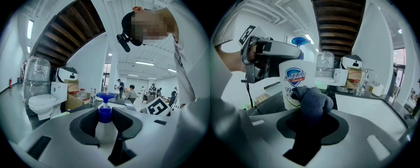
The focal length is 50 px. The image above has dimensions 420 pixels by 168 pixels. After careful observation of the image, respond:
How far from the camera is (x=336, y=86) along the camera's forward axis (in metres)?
0.373

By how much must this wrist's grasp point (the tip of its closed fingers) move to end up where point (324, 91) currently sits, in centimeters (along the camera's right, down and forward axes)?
(6.3, 0.0, 18.0)

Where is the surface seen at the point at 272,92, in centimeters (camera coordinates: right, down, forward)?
(-135.7, 32.4, 131.9)

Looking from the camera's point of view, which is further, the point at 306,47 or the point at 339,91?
the point at 306,47

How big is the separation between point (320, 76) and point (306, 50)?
2.929 m

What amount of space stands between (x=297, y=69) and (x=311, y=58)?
185.59 inches

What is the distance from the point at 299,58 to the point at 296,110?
0.334ft

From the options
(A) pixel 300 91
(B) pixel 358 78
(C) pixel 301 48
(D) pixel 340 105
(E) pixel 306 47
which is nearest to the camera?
(A) pixel 300 91

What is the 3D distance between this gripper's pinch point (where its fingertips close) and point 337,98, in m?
0.179

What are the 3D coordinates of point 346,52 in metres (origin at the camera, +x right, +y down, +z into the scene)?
(1.428, -1.325, 1.745)

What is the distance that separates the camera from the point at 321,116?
7.4 cm

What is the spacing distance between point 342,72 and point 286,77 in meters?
0.964

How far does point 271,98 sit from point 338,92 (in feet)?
1.178

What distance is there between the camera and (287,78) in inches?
3.80

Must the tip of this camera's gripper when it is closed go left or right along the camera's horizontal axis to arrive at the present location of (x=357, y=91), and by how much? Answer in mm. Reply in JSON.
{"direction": "right", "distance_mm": 338}

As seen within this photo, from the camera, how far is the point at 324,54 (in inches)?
45.99

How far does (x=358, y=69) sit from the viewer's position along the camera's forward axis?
2.653 ft

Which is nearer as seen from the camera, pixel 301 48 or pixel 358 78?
pixel 358 78

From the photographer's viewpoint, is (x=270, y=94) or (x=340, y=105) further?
(x=270, y=94)

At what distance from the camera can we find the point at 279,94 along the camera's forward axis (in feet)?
0.719

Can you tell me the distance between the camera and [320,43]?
1.625 m

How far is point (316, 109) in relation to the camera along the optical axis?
0.072 metres

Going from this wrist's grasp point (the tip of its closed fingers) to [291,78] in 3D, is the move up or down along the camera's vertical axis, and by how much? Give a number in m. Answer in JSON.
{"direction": "up", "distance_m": 0.062}

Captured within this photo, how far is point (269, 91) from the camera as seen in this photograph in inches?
53.05

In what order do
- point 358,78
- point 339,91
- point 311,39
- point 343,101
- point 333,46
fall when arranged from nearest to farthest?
point 343,101 → point 339,91 → point 358,78 → point 333,46 → point 311,39

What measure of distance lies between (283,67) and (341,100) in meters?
0.264

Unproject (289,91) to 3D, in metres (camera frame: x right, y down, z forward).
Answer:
(-0.058, 0.019, 0.105)
